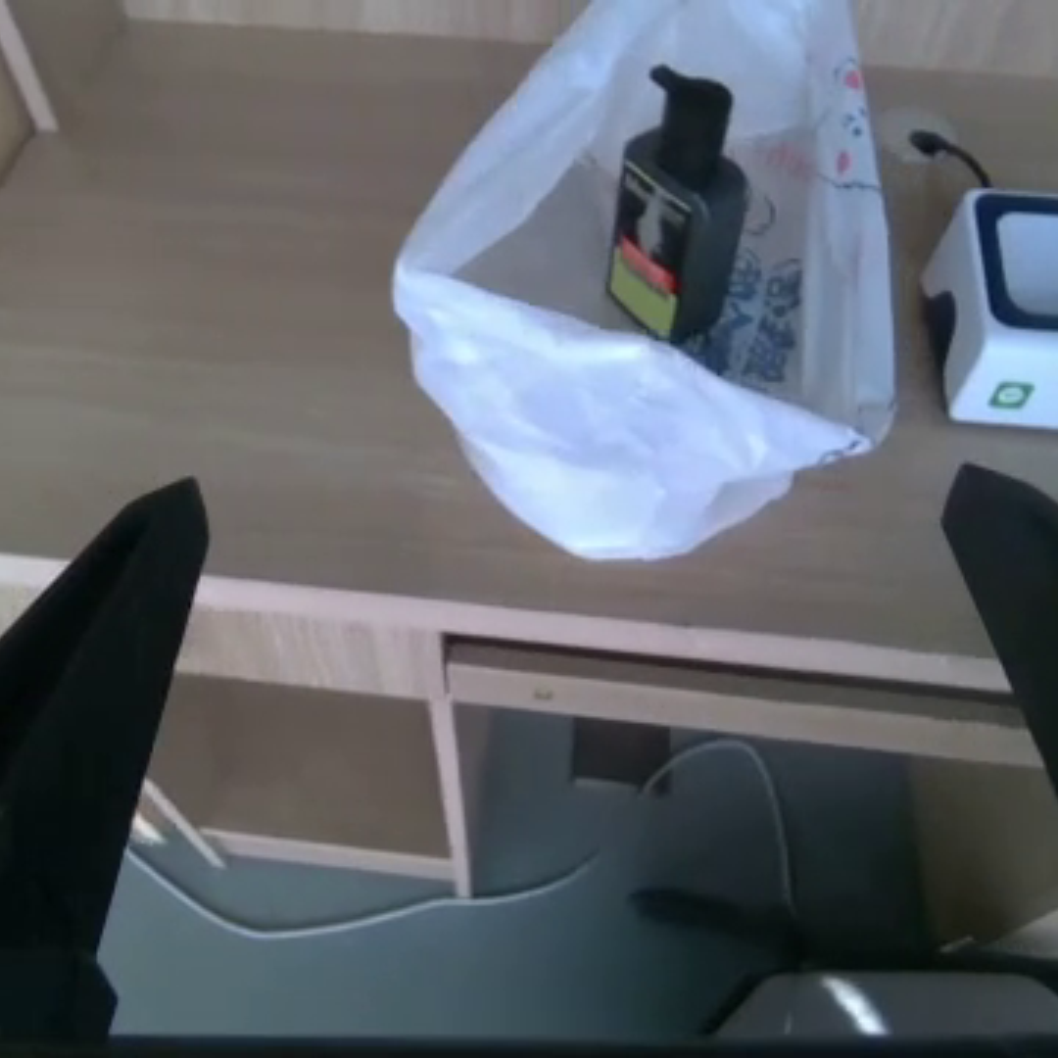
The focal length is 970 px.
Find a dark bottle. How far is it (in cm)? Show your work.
Location: (680, 180)
Edges: (618, 197), (743, 214)
Size in the image = sqrt((743 - 618)^2 + (214 - 197)^2) = 126 px
Real size ≈ 6.4 cm
Depth = focal length * real size / size in the image = 970 * 6.4 / 126 = 49.3 cm
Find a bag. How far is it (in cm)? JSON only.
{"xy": [636, 439], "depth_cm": 38.8}
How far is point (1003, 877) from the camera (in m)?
0.886
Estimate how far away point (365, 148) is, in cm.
63.5
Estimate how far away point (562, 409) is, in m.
0.380
